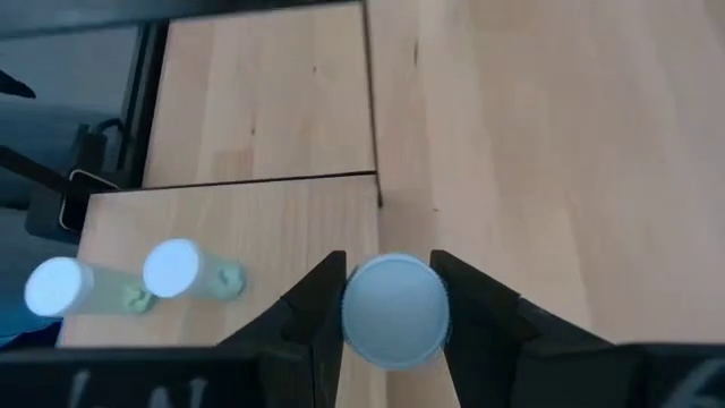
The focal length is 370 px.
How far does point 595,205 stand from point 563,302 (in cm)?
7.3

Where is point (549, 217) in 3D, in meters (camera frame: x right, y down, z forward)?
(0.135, 0.010, 0.261)

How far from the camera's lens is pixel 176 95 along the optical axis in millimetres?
328

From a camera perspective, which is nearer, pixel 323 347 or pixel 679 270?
pixel 323 347

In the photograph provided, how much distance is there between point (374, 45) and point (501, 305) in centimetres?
29.4

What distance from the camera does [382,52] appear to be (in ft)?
1.04

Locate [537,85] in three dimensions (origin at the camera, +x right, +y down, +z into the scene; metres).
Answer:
(0.141, -0.094, 0.292)

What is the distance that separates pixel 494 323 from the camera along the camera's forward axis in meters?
0.07

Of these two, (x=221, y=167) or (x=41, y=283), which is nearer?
(x=41, y=283)

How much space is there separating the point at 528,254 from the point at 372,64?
0.650 ft

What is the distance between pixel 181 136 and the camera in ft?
1.03

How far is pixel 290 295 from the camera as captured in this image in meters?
0.07

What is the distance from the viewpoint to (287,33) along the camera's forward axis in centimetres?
33.5

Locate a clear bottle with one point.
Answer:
(393, 308)

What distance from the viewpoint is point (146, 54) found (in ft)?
1.12

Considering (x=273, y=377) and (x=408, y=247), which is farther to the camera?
(x=408, y=247)

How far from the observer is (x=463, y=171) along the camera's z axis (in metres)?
0.28

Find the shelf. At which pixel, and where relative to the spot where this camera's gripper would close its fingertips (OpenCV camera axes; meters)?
(262,221), offset (-0.074, -0.007, 0.125)

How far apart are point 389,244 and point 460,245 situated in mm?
51
